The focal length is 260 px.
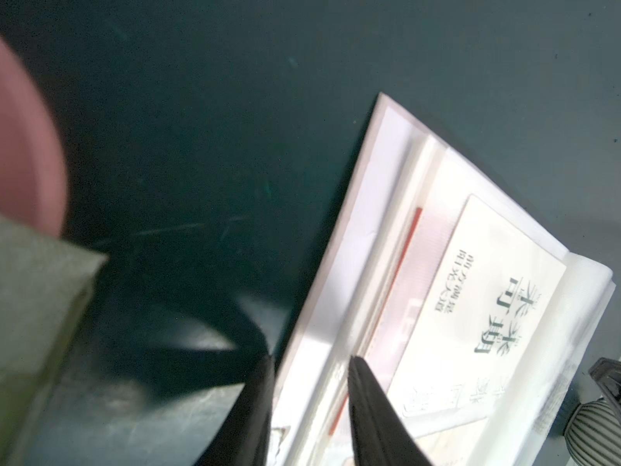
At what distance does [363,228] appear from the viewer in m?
0.094

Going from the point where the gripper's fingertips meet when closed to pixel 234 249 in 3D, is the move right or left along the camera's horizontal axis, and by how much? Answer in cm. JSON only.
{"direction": "left", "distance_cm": 2.3}

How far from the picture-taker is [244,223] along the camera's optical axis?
0.076m

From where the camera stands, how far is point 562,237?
0.181 metres

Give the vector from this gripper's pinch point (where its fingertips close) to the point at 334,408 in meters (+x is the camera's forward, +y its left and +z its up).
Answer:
(0.011, -0.009, -0.018)

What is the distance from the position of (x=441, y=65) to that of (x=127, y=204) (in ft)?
0.357

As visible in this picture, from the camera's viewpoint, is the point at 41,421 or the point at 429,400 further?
the point at 429,400

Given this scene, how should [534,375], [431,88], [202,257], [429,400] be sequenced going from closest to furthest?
[202,257] → [431,88] → [429,400] → [534,375]

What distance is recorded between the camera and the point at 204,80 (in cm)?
6.1

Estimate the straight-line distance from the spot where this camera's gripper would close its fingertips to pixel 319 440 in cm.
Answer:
3.4

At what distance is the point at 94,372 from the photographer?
69 millimetres

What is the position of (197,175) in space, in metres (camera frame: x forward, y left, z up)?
(0.067, 0.029, 0.014)

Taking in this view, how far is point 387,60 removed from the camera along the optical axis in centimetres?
8.2

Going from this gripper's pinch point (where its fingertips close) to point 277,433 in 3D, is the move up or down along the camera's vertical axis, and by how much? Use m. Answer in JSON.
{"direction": "down", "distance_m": 0.020}

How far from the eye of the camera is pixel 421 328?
121 mm

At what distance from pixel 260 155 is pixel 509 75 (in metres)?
0.117

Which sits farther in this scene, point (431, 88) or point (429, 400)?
point (429, 400)

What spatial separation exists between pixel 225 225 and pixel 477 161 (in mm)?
112

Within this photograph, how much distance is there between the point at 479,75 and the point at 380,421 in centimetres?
12.2

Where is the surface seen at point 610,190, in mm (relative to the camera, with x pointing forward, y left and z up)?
(205, -241, 32)

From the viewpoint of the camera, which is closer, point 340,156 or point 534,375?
point 340,156

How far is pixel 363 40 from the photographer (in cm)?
7.7

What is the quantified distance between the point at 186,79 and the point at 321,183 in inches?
1.72

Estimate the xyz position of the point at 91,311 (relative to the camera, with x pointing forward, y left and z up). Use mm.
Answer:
(64, 53, -18)

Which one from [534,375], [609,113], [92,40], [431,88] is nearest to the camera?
[92,40]

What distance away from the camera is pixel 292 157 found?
76 mm
